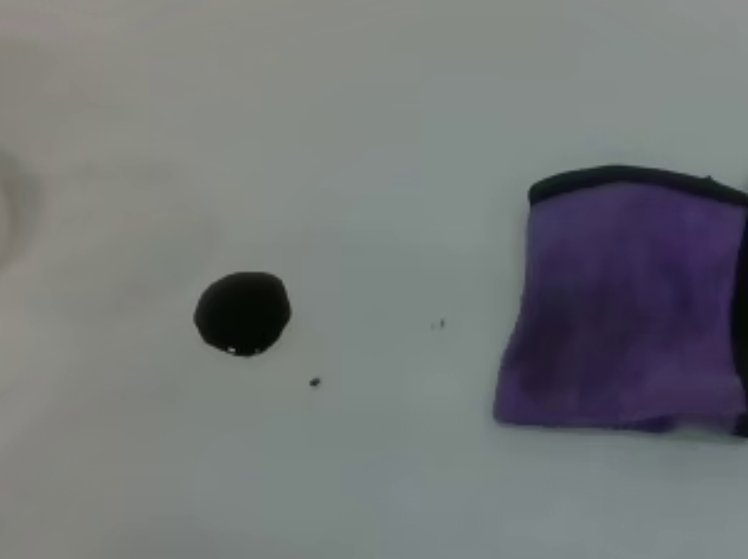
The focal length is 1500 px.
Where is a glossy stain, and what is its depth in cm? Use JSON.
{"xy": [241, 315], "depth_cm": 61.0}
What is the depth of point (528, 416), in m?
0.57
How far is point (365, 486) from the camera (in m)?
0.56
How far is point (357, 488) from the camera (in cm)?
56.4
